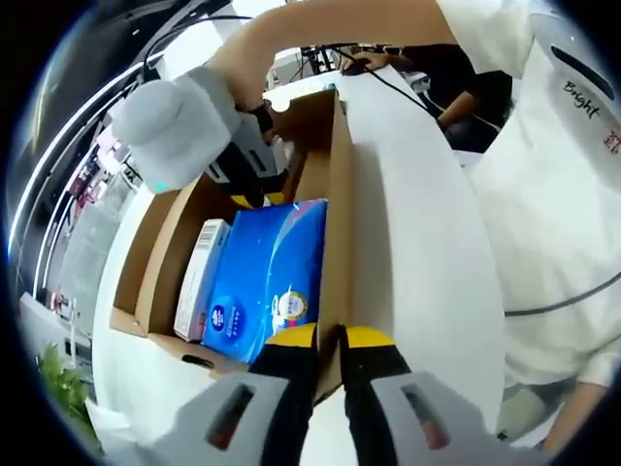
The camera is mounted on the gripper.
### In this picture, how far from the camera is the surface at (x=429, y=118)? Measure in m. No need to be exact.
0.27 m or so.

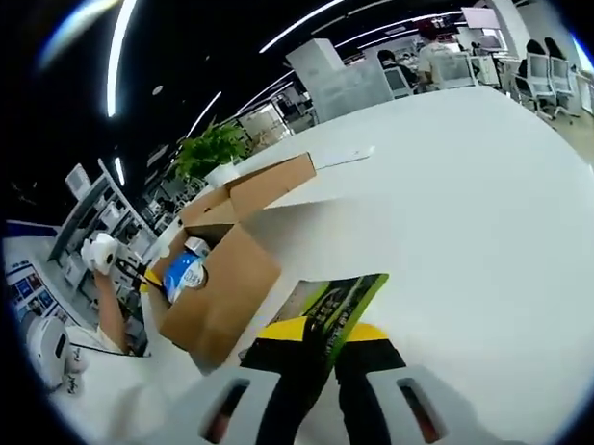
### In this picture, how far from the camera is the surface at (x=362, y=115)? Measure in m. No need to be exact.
0.72 m or so.

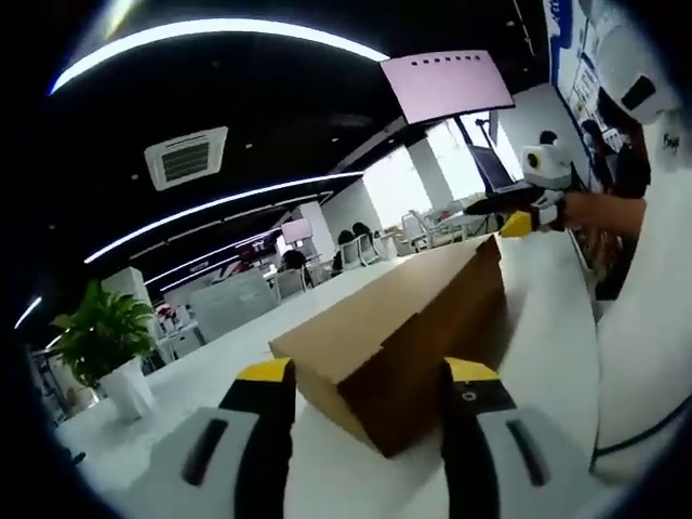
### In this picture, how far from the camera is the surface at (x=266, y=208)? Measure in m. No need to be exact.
5.16 m or so.

